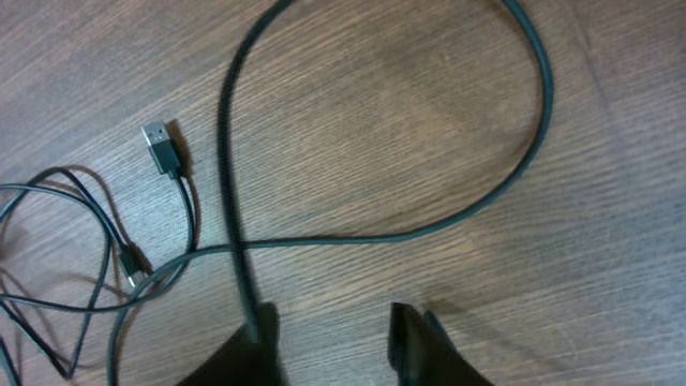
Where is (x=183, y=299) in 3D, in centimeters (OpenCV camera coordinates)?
(-9.6, 6.6, 21.4)

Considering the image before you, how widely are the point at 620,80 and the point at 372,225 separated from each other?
5.14 inches

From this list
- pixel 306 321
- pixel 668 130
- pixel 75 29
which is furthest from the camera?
pixel 75 29

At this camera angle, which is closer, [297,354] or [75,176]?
[297,354]

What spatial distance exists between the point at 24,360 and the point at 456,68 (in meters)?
0.347

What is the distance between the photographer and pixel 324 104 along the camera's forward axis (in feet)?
0.607

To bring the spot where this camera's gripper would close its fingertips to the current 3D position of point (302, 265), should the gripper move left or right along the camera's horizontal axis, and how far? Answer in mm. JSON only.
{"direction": "left", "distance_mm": 20}

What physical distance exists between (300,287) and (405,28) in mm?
148

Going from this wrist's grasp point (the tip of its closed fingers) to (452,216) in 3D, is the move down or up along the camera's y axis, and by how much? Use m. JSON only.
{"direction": "up", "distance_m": 0.023}

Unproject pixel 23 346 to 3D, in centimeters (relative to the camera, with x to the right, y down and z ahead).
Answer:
(-22.8, 11.1, 24.9)

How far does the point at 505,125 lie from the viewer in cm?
16.6

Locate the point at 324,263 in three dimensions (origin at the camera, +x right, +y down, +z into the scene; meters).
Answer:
(-0.008, 0.039, 0.191)

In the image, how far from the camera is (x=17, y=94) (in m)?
0.233

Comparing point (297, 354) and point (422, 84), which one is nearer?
point (422, 84)

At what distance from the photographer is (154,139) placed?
0.656 feet

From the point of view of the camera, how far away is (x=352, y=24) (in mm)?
179

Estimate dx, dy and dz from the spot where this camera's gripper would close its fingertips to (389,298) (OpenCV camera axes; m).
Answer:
(0.027, 0.022, 0.089)

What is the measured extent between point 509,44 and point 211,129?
16.3 cm

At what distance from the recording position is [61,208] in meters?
0.231

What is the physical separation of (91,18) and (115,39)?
0.86 inches

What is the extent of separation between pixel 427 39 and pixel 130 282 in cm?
22.8

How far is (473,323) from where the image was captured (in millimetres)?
175

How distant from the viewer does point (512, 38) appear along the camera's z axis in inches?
6.38

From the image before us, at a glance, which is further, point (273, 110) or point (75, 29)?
point (75, 29)

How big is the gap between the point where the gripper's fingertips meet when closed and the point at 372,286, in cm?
9.4

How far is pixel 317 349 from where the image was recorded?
19.6 centimetres

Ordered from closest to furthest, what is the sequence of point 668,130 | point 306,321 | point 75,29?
1. point 668,130
2. point 306,321
3. point 75,29
